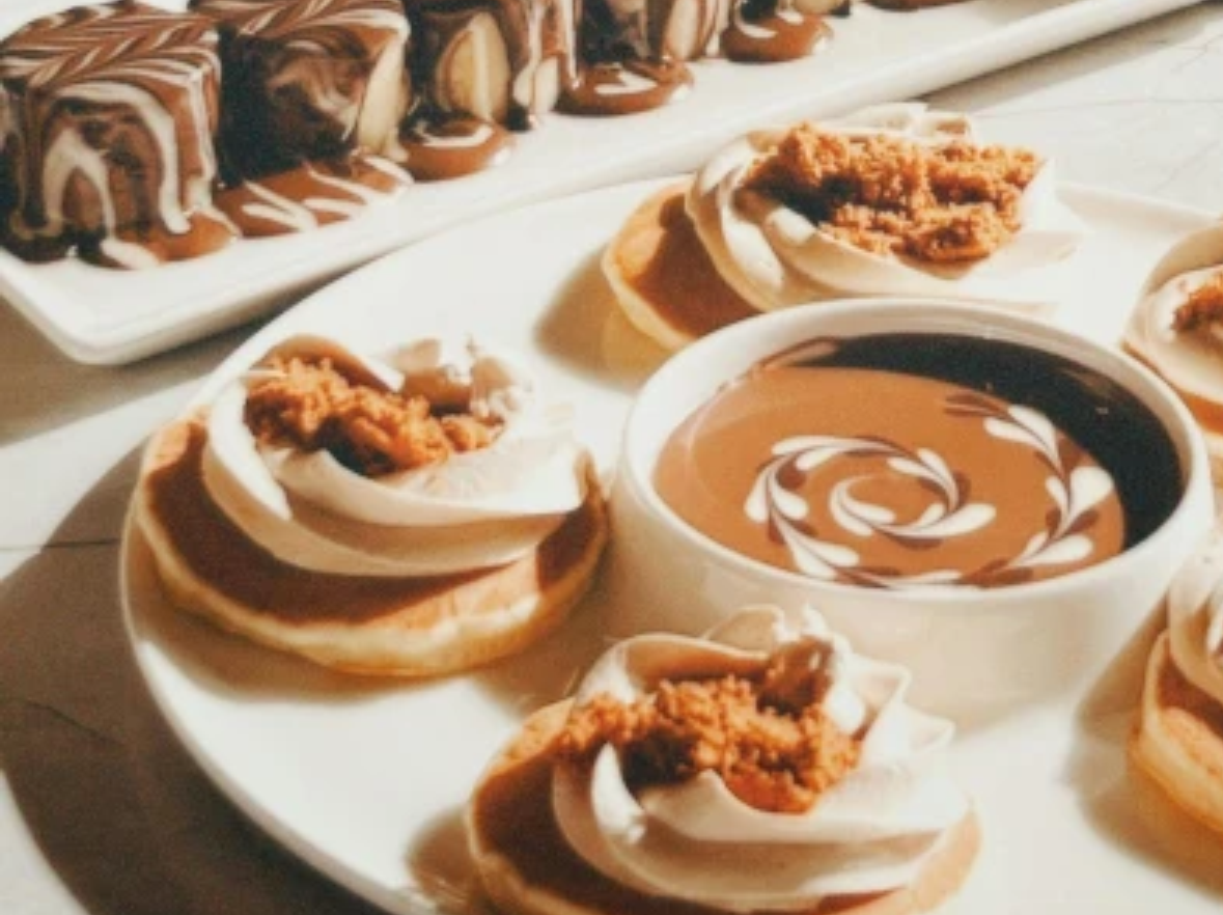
How far does the white ceramic bowl lie from the point of view of this shot (cm)? Number only.
Answer:
81.3
Quick one: depth of the spot at (891, 175) (cm)? Number only.
Answer:
93.4
What distance is the cream topped tart near (729, 816) from the camera at (cm)? Number only.
Answer:
77.2
